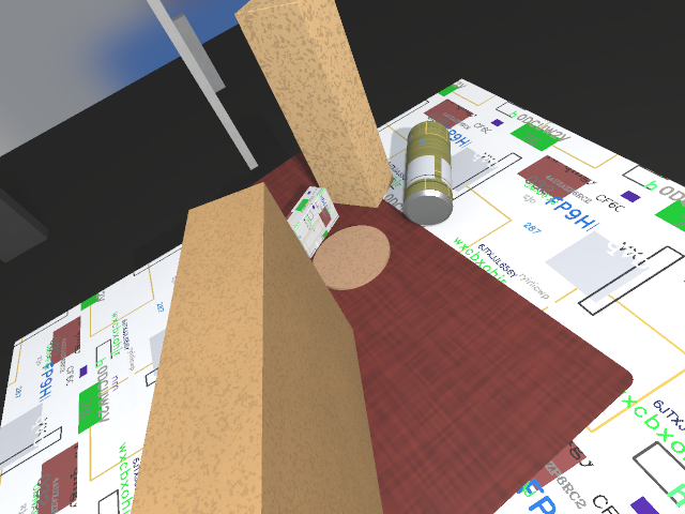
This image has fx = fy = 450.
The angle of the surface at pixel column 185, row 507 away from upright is 90 degrees.
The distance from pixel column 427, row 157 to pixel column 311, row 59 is 16.5 centimetres.
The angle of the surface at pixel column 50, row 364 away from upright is 90 degrees.
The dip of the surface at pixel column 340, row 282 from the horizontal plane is 2 degrees.
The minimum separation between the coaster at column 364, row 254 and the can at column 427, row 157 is 3.2 centimetres.
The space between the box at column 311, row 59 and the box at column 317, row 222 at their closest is 2.1 centimetres.
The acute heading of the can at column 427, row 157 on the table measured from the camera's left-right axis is 82 degrees.
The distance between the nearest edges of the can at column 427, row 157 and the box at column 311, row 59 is 2.3 centimetres.
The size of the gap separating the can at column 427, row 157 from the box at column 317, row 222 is 9.2 centimetres.
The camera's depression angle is 44 degrees.
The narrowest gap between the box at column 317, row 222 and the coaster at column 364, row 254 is 0.4 centimetres.
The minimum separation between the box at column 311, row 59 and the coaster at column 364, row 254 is 3.3 centimetres.
